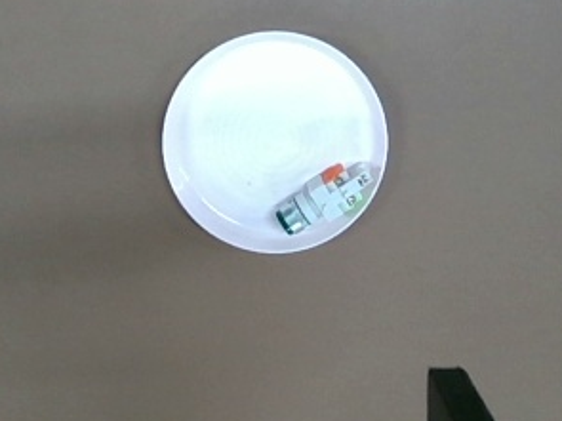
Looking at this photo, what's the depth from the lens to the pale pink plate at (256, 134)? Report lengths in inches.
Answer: 24.2
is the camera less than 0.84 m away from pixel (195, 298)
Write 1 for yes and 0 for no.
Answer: 1
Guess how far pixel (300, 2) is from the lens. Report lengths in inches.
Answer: 23.2
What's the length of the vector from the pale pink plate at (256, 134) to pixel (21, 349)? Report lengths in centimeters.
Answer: 28.5
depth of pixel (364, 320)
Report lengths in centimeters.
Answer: 66.3
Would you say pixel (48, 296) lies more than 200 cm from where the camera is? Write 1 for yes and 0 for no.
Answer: 0
